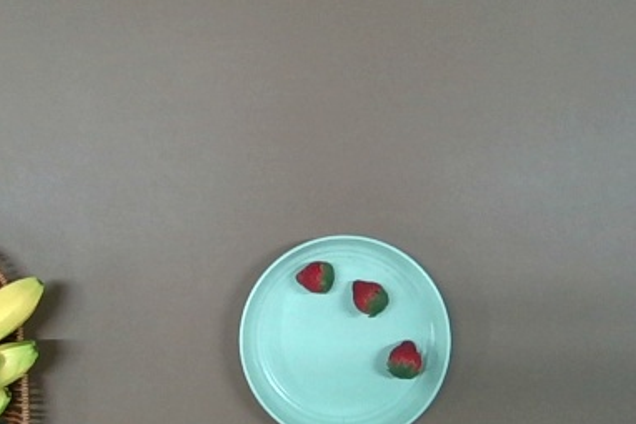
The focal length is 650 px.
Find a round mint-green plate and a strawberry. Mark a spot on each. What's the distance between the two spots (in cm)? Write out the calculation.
Round mint-green plate: pixel (312, 353), depth ≈ 62.6 cm
Strawberry: pixel (315, 275), depth ≈ 61.0 cm
Difference in the image plane ≈ 7.7 cm
Depth difference = 62.6 - 61.0 = 1.6 cm
Straight-line distance = sqrt(difference in the image plane^2 + depth difference^2) = sqrt(7.7^2 + 1.6^2) = 7.9 cm
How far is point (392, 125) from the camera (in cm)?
64.0
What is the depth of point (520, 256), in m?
0.635
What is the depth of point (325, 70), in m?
0.642
